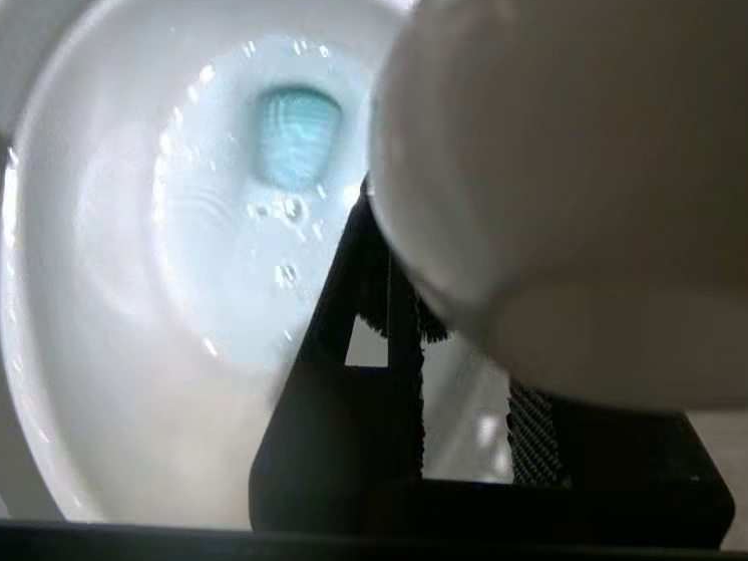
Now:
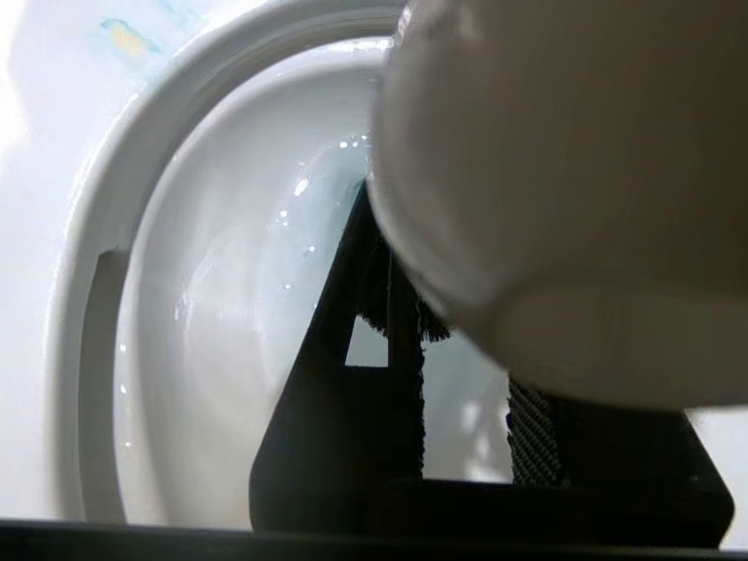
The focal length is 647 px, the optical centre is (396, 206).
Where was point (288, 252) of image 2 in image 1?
[185, 157]
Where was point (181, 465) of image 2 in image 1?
[63, 346]
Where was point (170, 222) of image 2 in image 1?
[58, 113]
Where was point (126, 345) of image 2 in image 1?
[8, 227]
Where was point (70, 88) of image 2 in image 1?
out of view
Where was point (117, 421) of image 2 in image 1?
out of view
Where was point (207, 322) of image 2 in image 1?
[98, 216]
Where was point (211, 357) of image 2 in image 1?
[101, 250]
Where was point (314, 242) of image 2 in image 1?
[213, 150]
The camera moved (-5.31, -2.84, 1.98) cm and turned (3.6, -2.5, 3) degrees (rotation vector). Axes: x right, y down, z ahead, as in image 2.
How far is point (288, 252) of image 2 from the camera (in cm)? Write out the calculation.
In image 1: (185, 157)
Lens distortion: small
With the camera's turn undone = (185, 157) rotated by (-3.6, 2.5, -3) degrees = (215, 208)
Shift in x = 215 − 288 = -73 px
Pixels from centre = 215 − 396 = -181 px
Depth = (focal length × move right − pixels from centre × move ahead) / shift = (647 × (-5.31) − (-181) × 1.98) / (-73) = (-3435.57 − (-358.38)) / (-73) = -3077.19 / (-73) = 42.2 cm
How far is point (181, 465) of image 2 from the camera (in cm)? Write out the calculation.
In image 1: (63, 346)
Lens distortion: small
With the camera's turn undone = (63, 346) rotated by (-3.6, 2.5, -3) degrees = (102, 402)
Shift in x = 102 − 181 = -79 px
Pixels from centre = 102 − 396 = -294 px
Depth = (focal length × move right − pixels from centre × move ahead) / shift = (647 × (-5.31) − (-294) × 1.98) / (-79) = (-3435.57 − (-582.12)) / (-79) = -2853.45 / (-79) = 36.1 cm
